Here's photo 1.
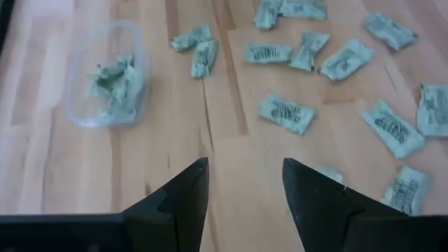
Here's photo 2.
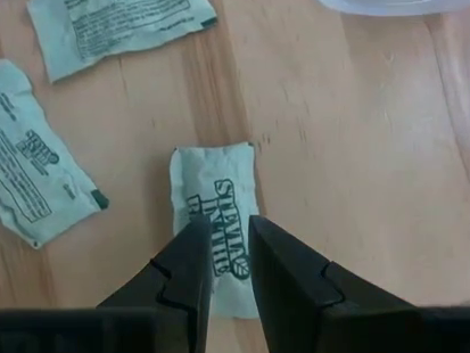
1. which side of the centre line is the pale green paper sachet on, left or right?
Left.
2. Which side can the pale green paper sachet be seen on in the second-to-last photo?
Right.
